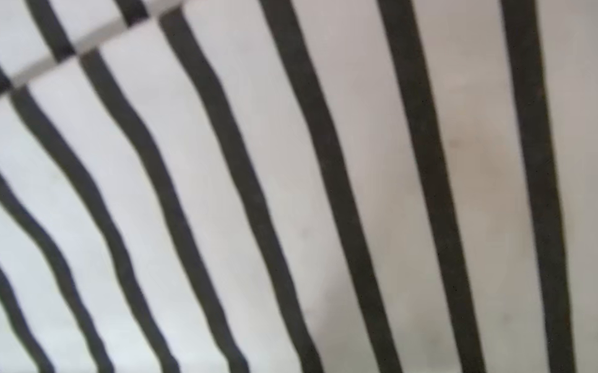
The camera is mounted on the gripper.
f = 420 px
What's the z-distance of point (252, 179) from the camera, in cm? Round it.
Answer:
9 centimetres
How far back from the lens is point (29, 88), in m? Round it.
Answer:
0.10 metres
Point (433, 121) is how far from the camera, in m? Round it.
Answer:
0.07 metres
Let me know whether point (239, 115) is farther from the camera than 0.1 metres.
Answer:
no
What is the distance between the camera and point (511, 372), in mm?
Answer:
86 millimetres
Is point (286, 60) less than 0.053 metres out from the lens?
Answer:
no
